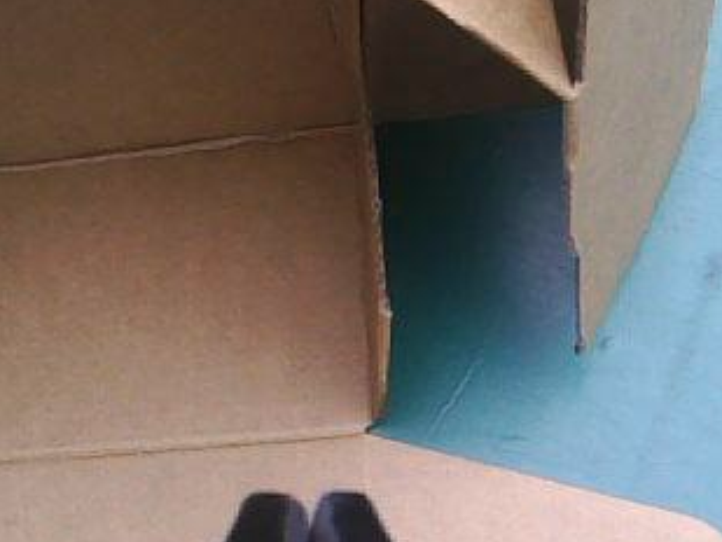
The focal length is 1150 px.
Operator: From where this photo was taken, how far away is the point at (636, 251)?
(1) 339 millimeters (2) 178 millimeters
Robot: (1)
Operator: Ranking the point at (15, 290) and the point at (120, 1) by distance from the camera, which comes out farther?
(1) the point at (15, 290) (2) the point at (120, 1)
Robot: (1)
Operator: So how far is the point at (176, 73) from the point at (636, 251)?
(1) 142 millimeters (2) 315 millimeters (3) 211 millimeters (4) 470 millimeters
Robot: (1)
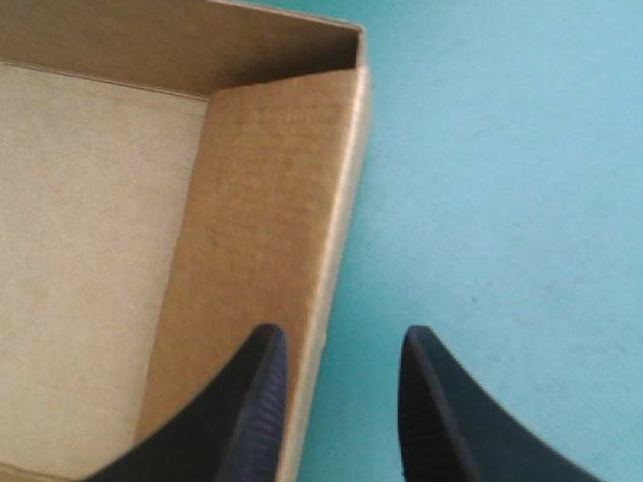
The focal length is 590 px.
Operator: From where this photo was taken, how far away is the point at (453, 317)?
(1) 987 millimeters (2) 511 millimeters (3) 264 millimeters (4) 1907 millimeters
Robot: (3)
Operator: Ranking the point at (431, 399) and the point at (122, 433) by distance from the camera, which comes out farther?
(1) the point at (122, 433) (2) the point at (431, 399)
Robot: (1)
Operator: So how far is the point at (453, 317) from the point at (89, 285)?
(1) 697 millimeters (2) 335 millimeters (3) 77 millimeters (4) 161 millimeters
Robot: (4)
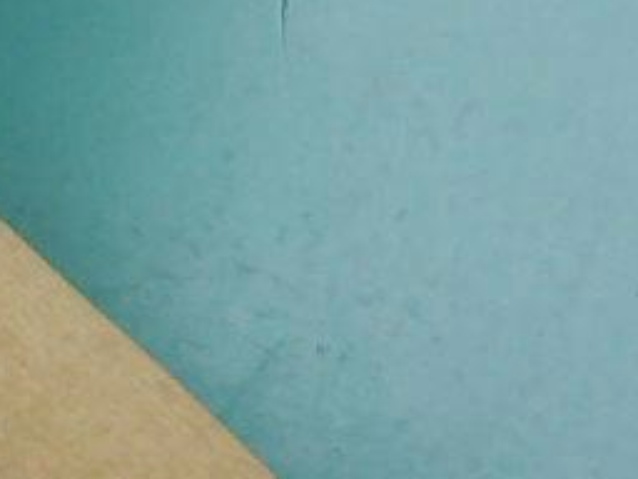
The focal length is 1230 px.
Operator: From where this photo was taken, how far away is the point at (71, 258)?
(1) 142 millimeters (2) 294 millimeters
Robot: (2)
Operator: So how far is the point at (76, 116) from the point at (492, 328)?
(1) 68 millimeters (2) 113 millimeters
Robot: (2)
